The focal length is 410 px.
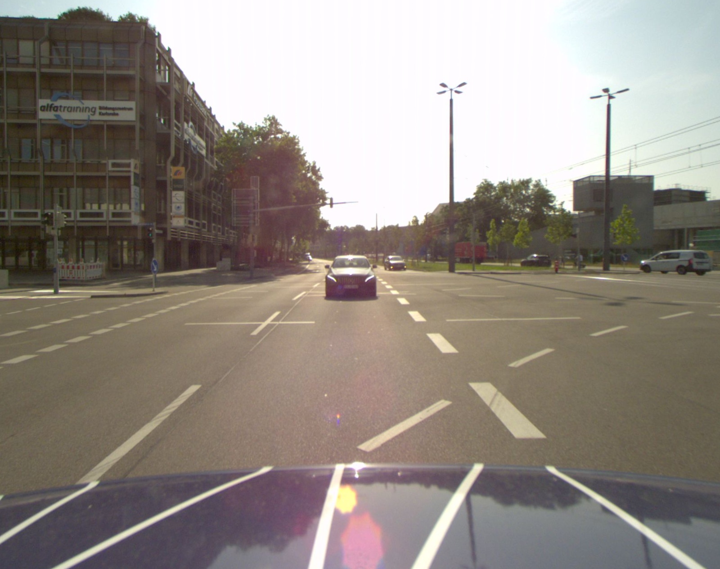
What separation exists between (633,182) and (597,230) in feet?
28.8

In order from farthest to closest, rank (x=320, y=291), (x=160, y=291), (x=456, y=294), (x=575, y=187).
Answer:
(x=575, y=187), (x=160, y=291), (x=320, y=291), (x=456, y=294)

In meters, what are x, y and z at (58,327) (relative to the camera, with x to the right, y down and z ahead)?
(-7.18, 1.00, 9.45)

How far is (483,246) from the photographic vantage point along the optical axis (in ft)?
208

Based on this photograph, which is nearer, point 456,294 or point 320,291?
point 456,294

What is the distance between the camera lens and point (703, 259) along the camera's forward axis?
96.2 ft

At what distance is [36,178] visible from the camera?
3157cm

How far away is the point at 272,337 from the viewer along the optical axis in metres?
8.29

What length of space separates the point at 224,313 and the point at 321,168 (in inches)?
1839

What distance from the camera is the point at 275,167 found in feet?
125

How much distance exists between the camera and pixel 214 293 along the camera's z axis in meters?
17.0

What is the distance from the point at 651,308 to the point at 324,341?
9.45 m

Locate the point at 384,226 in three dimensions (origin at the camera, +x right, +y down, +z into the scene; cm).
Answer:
(376, -967, 6712)

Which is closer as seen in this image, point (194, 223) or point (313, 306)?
point (313, 306)

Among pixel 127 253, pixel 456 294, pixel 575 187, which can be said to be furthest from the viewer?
pixel 575 187

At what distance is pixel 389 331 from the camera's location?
8.80 meters

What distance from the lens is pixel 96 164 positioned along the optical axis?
1290 inches

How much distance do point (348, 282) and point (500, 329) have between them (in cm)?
610

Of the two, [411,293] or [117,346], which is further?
[411,293]

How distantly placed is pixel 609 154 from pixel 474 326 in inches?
1247

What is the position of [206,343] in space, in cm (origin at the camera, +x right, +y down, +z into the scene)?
(-295, 112, 778)

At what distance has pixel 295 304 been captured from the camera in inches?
514

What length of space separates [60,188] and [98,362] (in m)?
34.5
